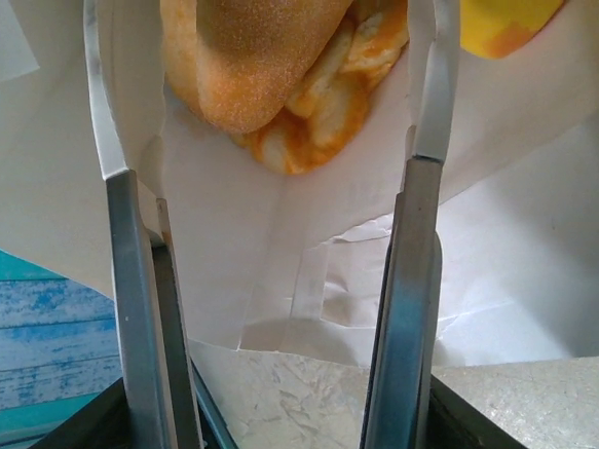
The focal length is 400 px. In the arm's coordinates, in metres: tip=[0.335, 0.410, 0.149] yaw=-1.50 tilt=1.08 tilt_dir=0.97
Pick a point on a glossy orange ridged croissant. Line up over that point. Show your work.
Glossy orange ridged croissant: pixel (327, 108)
Going straight down, the gripper lands at: (276, 381)
Offset right in the image: about -0.039 m, ignoring height (the point only appears right of the landing spot because of the viewpoint)
Offset up in the image: about 0.095 m
Image right, in the arm's axes = (cos(yaw), sin(yaw)) = (cos(-1.50), sin(-1.50)) = (0.071, -0.997)
Image up, in the arm's axes = (-sin(yaw), cos(yaw)) = (0.997, 0.071)
Move = offset right * image right + offset up * image up = -0.039 * (0.071, -0.997) + 0.095 * (0.997, 0.071) = (0.092, 0.046) m
Target = tip + move = (0.335, 0.410) + (0.092, 0.046) = (0.427, 0.456) m
Distance to move = sqrt(0.092^2 + 0.046^2) = 0.103 m
Lined up to begin with (within 0.02 m)? 0.103 >= 0.02, so no
